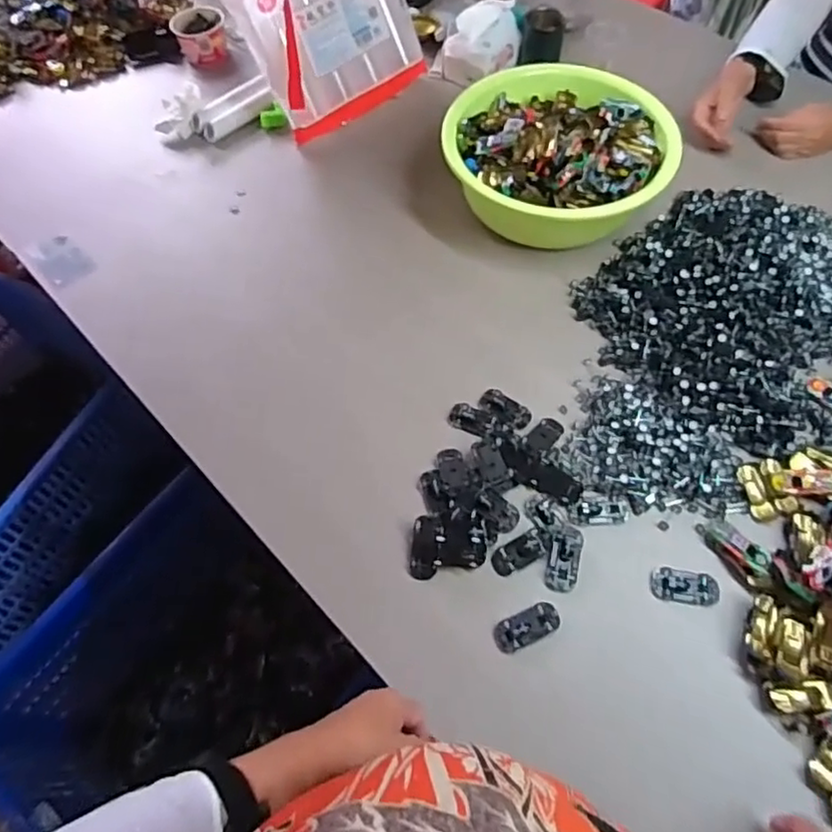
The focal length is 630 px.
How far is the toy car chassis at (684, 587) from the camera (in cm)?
67.2
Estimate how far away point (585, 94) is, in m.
0.87
